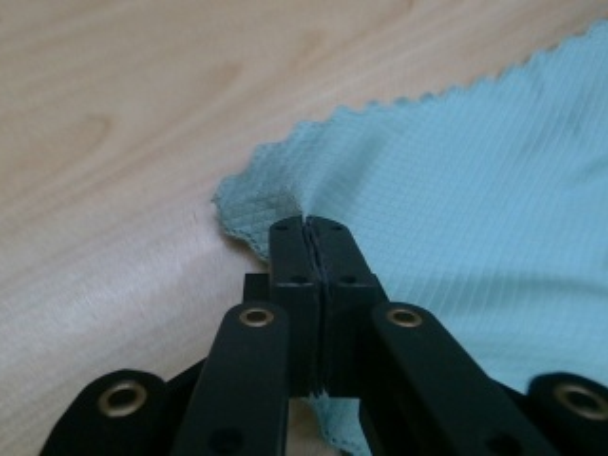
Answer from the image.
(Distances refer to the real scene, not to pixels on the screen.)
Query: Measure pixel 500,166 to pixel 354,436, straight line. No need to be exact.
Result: The distance from pixel 500,166 to pixel 354,436 is 94 mm.
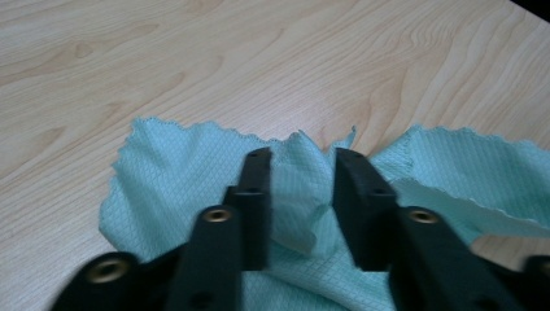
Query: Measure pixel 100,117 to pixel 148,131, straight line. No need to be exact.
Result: The distance from pixel 100,117 to pixel 148,131 is 33 mm.
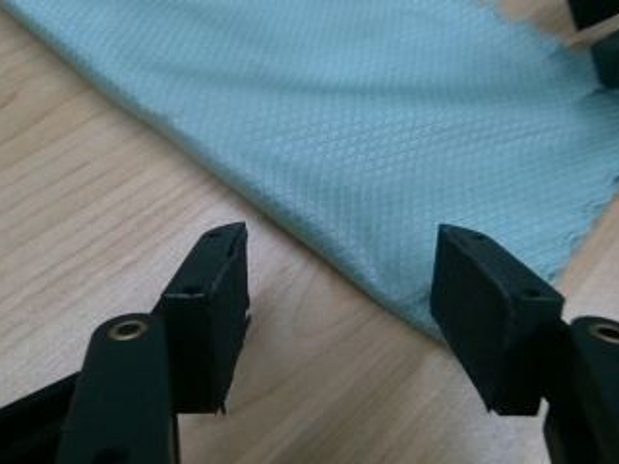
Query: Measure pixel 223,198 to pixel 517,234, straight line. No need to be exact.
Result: The distance from pixel 223,198 to pixel 517,234 is 87 mm.
